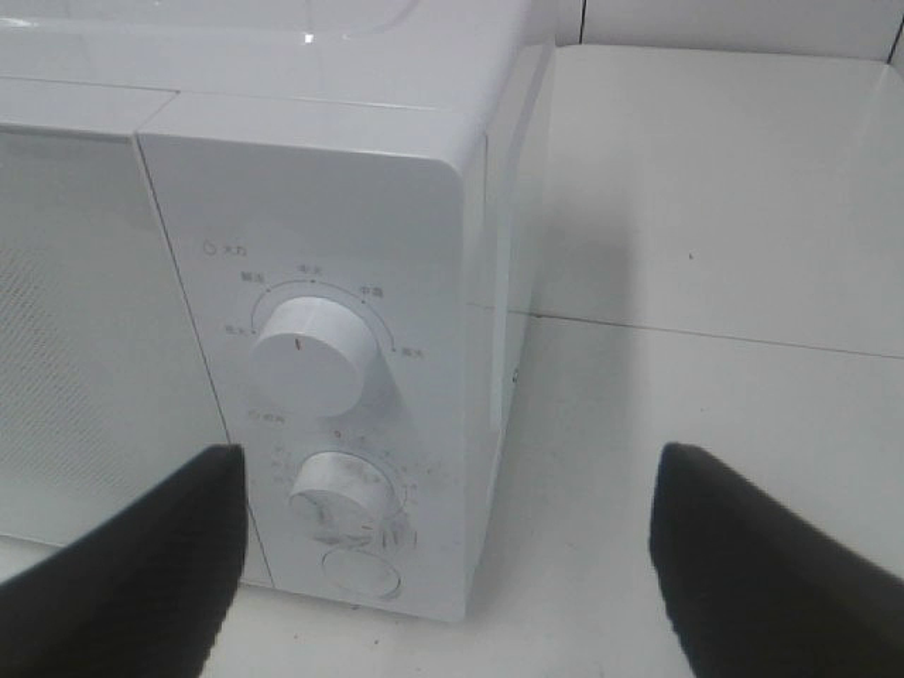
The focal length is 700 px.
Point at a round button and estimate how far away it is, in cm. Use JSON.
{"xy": [315, 349], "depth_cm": 21.0}
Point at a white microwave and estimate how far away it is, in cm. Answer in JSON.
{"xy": [271, 204], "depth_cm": 20.1}
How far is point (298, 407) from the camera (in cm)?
22.8
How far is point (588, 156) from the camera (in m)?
0.730
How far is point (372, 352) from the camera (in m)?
0.223
